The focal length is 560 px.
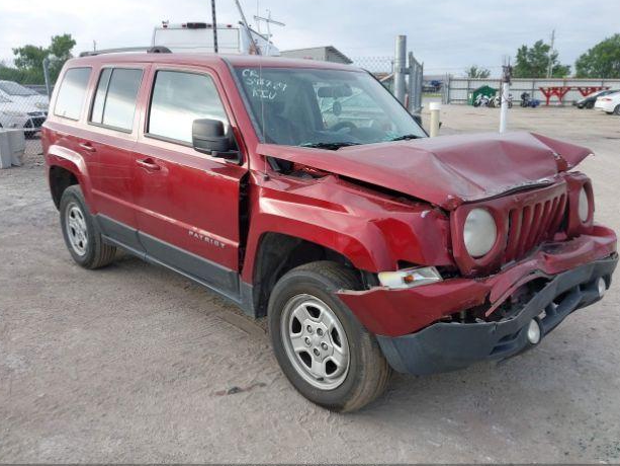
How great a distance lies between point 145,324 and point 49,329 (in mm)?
683

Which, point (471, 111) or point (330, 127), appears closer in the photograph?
point (330, 127)

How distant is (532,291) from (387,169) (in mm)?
968

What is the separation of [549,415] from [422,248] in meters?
1.33

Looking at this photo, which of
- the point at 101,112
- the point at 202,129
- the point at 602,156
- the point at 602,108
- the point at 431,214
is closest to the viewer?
the point at 431,214

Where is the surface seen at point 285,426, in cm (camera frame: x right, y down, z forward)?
(-13, 102, 298)

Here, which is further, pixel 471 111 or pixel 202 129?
pixel 471 111

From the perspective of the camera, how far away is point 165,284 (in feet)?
16.6

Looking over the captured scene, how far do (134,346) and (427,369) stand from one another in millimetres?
2116

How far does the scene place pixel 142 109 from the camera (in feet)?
14.0

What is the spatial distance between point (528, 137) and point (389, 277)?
1589mm

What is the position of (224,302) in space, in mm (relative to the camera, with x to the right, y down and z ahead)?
(-704, 568, 4618)

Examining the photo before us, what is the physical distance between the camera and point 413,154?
9.63 ft

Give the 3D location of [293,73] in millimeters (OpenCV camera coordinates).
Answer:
(-115, -1133, 4010)

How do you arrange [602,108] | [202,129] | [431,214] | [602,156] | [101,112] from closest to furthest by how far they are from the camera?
[431,214] < [202,129] < [101,112] < [602,156] < [602,108]

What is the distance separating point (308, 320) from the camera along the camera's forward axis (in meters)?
3.09

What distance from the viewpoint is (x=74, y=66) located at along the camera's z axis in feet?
17.5

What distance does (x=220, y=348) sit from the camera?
150 inches

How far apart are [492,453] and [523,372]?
893 millimetres

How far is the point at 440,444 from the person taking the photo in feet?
9.31

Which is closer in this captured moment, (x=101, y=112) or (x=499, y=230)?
(x=499, y=230)

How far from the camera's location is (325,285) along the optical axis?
9.39ft

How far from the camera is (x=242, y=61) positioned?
151 inches
